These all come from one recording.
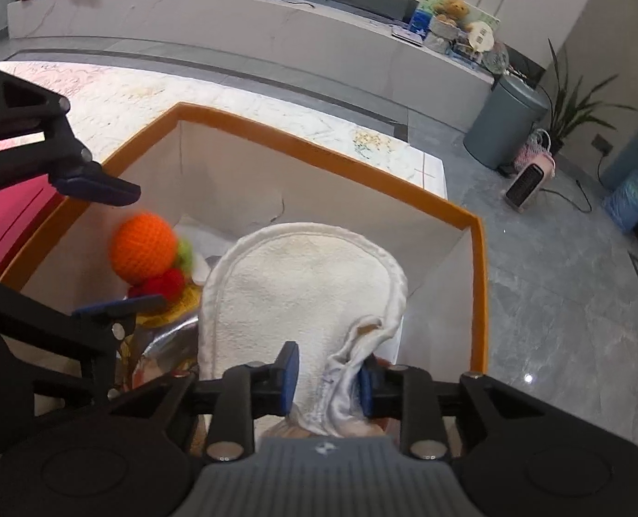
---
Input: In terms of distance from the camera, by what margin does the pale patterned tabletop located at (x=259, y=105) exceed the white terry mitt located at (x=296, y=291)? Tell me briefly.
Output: Close to 26.1 centimeters.
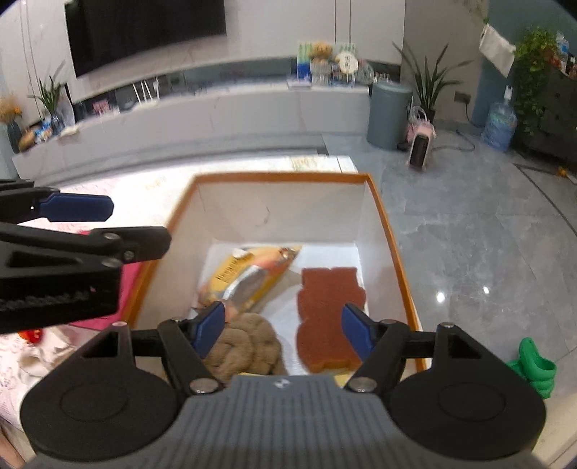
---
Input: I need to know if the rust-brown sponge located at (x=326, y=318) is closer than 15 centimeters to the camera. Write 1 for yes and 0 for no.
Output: 0
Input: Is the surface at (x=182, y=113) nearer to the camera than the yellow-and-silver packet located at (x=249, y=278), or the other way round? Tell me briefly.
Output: the yellow-and-silver packet located at (x=249, y=278)
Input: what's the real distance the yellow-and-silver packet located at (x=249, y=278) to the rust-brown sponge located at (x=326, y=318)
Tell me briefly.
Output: About 8.5 centimeters apart.
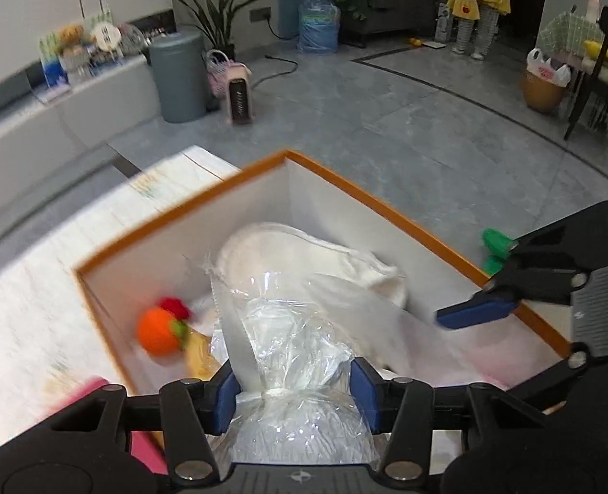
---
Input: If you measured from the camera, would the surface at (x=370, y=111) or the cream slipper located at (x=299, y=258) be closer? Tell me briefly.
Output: Closer: the cream slipper located at (x=299, y=258)
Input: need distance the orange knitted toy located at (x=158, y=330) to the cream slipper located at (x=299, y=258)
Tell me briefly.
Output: Best guess: 13.1 centimeters.
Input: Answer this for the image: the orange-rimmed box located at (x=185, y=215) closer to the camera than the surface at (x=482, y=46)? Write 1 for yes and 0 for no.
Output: 1
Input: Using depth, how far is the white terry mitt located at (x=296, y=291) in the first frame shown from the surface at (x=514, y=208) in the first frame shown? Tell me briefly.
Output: Estimated: 131.8 centimeters.
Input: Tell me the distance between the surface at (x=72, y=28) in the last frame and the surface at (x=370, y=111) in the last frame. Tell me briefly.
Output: 140.8 centimeters or so.
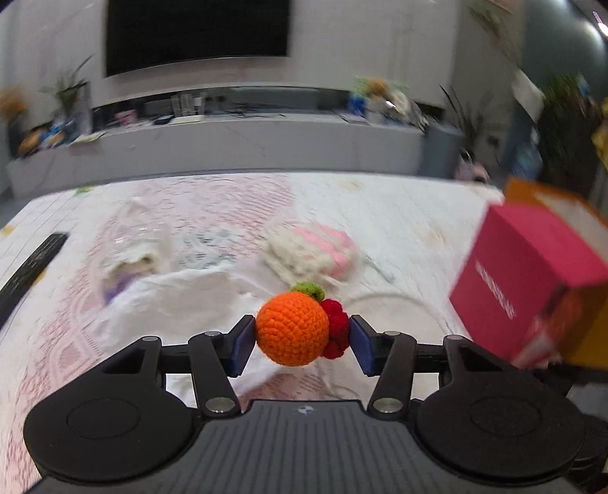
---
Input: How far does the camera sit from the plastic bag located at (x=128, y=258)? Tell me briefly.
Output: I'd say 19.1 centimeters.
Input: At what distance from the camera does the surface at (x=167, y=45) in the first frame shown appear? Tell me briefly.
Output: Around 137.9 centimeters.
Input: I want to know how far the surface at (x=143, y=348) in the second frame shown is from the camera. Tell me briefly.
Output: It's roughly 7.8 centimeters from the lens.
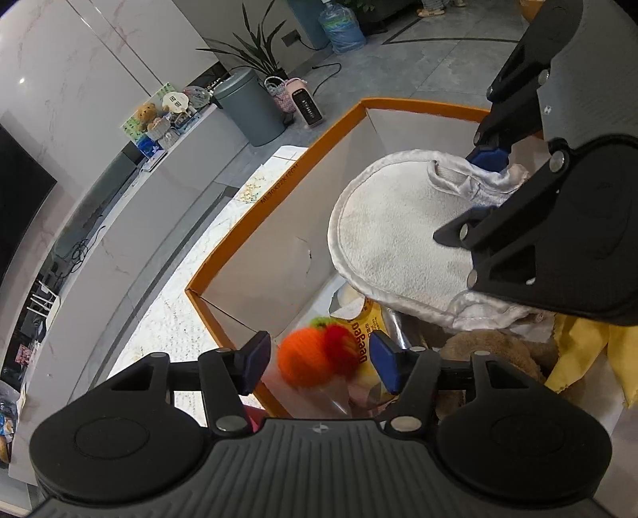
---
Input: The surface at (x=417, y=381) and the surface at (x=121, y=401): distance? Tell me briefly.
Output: 8.0 centimeters
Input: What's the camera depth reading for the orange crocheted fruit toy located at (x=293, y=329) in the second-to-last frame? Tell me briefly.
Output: Somewhere near 12.2 centimeters.
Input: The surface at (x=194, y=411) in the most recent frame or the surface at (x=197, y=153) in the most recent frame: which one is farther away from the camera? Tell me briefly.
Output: The farther one is the surface at (x=197, y=153) in the most recent frame.
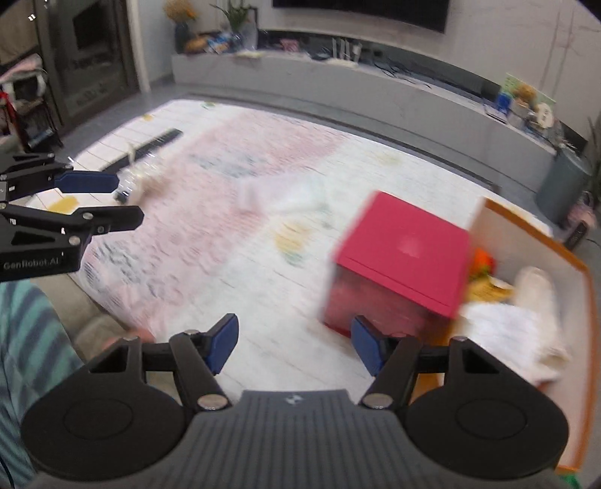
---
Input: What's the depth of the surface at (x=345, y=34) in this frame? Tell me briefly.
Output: 143.4 centimeters or so.
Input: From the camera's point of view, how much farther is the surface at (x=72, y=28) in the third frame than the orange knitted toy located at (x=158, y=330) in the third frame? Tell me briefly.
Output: 83.2 centimeters farther.
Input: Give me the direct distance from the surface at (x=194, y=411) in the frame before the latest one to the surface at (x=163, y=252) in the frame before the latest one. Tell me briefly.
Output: approx 131.7 centimeters
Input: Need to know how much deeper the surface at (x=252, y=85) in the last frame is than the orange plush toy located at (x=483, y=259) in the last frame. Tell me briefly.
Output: 149.1 centimeters.
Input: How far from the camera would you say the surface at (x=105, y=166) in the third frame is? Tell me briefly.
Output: Looks like 126.7 centimeters.
